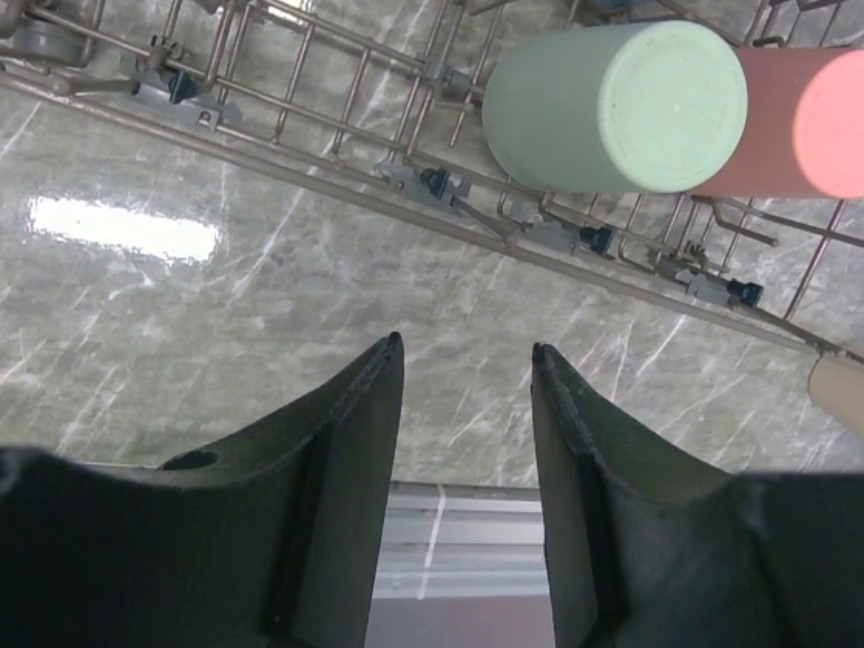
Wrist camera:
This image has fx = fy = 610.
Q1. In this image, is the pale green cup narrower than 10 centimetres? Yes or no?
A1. yes

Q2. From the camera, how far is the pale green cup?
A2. approximately 21.1 centimetres

